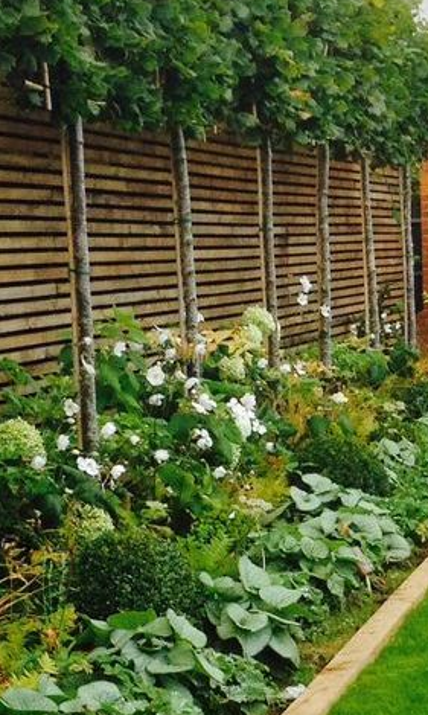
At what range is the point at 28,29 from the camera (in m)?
6.35

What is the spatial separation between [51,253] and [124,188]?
4.22 feet

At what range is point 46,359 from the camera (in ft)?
26.9

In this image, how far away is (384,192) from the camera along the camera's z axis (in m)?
17.8

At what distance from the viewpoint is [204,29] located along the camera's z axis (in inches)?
319

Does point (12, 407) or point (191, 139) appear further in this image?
point (191, 139)

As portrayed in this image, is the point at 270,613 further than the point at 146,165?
No

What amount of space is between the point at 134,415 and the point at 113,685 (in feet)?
9.23

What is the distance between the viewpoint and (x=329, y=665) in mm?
6144

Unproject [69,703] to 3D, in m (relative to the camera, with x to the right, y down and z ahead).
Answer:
(-0.42, 1.01, 4.62)

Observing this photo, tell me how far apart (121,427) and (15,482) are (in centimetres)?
118

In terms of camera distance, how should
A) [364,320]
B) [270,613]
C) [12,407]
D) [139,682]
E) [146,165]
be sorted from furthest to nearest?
[364,320], [146,165], [12,407], [270,613], [139,682]

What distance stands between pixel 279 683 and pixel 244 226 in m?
6.31

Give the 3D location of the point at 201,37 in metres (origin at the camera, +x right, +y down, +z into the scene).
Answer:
(-0.06, -1.65, 8.19)

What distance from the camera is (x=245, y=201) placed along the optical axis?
39.2ft

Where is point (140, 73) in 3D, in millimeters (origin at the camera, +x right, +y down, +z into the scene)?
(-367, -1424, 8001)

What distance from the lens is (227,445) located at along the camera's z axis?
762 cm

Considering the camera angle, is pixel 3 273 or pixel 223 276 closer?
pixel 3 273

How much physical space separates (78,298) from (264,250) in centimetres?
382

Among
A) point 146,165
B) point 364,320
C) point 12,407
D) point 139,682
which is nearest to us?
point 139,682

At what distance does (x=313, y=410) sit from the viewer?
32.9ft

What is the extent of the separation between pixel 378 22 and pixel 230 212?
2.11 metres

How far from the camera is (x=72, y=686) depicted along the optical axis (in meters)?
5.02
